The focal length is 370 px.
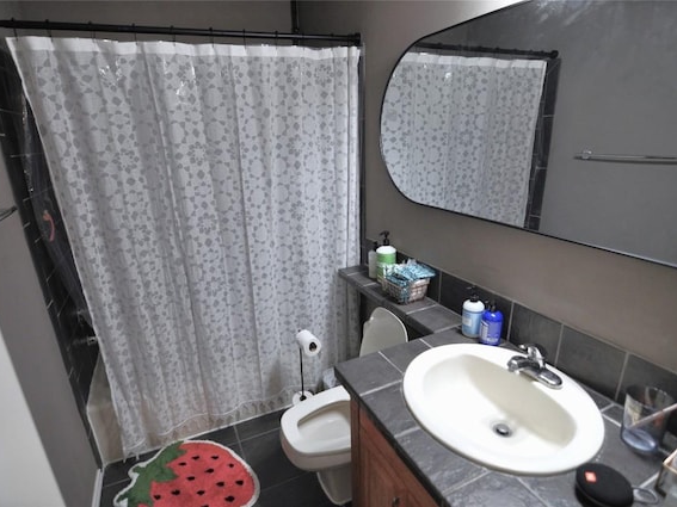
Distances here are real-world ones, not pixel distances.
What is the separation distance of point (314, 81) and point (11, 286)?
4.79 feet

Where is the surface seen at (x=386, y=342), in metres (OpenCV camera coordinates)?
(0.22, 0.42, 1.78)

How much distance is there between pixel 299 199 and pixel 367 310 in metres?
0.81

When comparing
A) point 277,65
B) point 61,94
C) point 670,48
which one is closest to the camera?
point 670,48

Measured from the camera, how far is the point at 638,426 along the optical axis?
0.90 metres

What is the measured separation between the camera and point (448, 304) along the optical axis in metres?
1.59

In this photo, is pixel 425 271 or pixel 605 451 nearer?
pixel 605 451

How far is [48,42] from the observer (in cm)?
133

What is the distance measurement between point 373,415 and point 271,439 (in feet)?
4.24

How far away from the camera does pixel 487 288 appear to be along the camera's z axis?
4.63 ft

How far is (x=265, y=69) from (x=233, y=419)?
1.89m

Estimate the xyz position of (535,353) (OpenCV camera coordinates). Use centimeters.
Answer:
(58, 30, 112)

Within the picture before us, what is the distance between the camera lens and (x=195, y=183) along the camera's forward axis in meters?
1.67

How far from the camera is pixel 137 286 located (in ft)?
5.57

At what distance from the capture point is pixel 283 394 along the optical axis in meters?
2.25

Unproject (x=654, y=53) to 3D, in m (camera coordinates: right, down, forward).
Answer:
(0.71, -0.45, 0.86)

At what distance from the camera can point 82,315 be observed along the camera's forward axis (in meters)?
1.75

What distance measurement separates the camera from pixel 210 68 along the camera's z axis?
159cm

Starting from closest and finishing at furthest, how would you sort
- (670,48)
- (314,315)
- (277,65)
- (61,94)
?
(670,48), (61,94), (277,65), (314,315)

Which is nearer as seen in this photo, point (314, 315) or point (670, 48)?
point (670, 48)

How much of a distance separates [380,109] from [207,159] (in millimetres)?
847

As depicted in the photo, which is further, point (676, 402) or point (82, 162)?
point (82, 162)

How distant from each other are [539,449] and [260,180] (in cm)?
148
